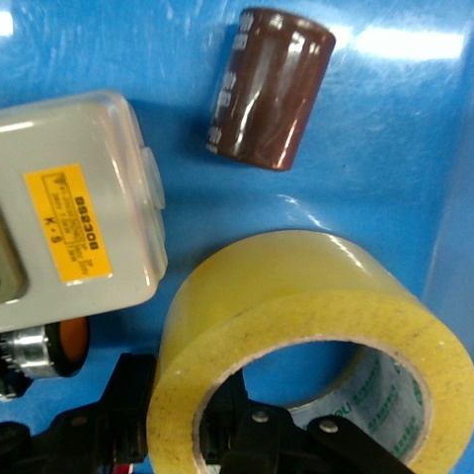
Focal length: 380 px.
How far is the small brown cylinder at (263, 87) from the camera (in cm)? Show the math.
True size ≈ 2.9 cm
Endpoints: (224, 76), (314, 101)
Apparent size = sqrt((314 - 224)^2 + (101 - 76)^2) = 93 px
Distance = focal length * true size / apparent size = 380 * 2.9 / 93 = 11.8 cm
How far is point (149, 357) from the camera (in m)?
0.14
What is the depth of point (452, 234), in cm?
15.2
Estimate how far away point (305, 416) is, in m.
0.18
